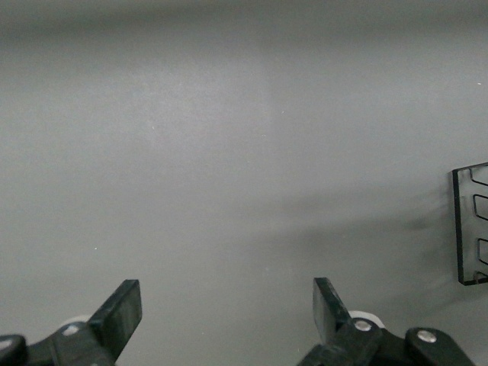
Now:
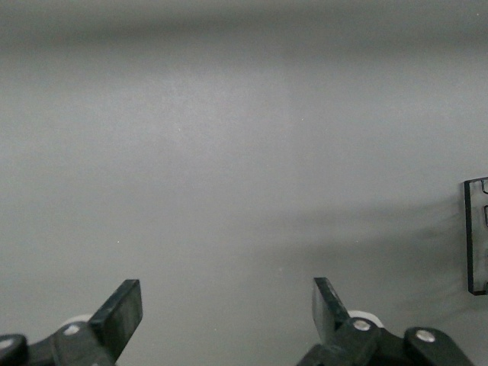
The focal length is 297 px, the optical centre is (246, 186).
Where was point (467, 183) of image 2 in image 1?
[455, 172]
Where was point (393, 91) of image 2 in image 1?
[377, 78]
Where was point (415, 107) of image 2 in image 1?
[400, 94]
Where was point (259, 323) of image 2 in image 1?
[248, 325]
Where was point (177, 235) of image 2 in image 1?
[157, 238]
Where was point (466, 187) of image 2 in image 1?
[454, 176]
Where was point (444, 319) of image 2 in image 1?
[435, 310]
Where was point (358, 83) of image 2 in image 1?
[340, 71]
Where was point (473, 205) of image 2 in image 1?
[462, 194]
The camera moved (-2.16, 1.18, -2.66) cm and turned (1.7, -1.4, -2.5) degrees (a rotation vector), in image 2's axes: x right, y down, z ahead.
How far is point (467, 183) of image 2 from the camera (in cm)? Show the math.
In image 1: (455, 172)
Lens distortion: small
Without the rotation = (455, 172) rotated by (-1.7, 1.4, 2.5) degrees = (466, 190)
Shift in y = 190 - 183 = 7 px, too small to triangulate
Depth ~ 55.3 cm
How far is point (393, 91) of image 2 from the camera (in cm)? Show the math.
In image 1: (377, 78)
Lens distortion: small
Without the rotation = (377, 78) rotated by (-1.7, 1.4, 2.5) degrees = (389, 93)
Shift in x = 389 - 393 = -4 px, too small to triangulate
Depth ~ 53.8 cm
